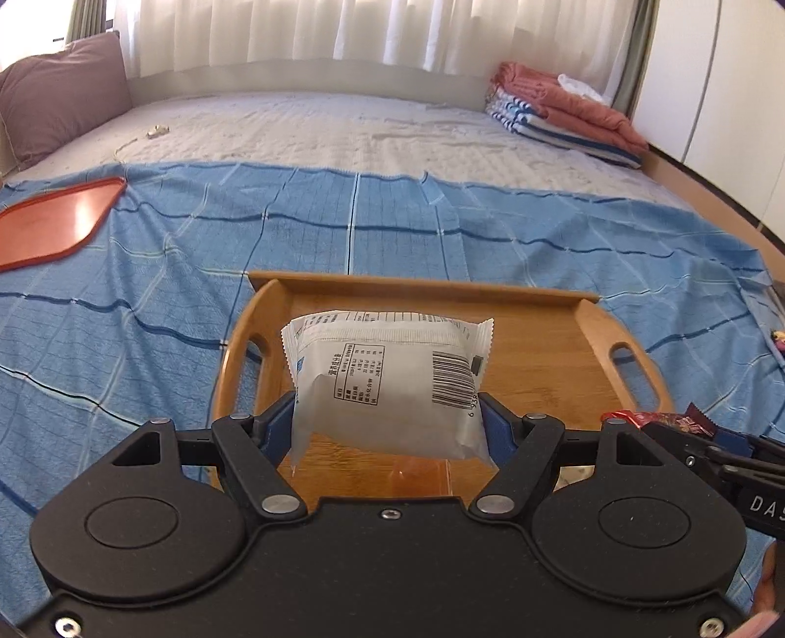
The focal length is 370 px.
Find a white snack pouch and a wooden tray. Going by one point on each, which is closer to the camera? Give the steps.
White snack pouch: pixel (380, 382), depth ≈ 12.8 cm
Wooden tray: pixel (554, 342), depth ≈ 32.9 cm
Depths: 12.8 < 32.9
Closer to the camera: white snack pouch
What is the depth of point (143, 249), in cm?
34.8
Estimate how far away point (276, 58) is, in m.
1.09
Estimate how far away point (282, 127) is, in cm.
79.3
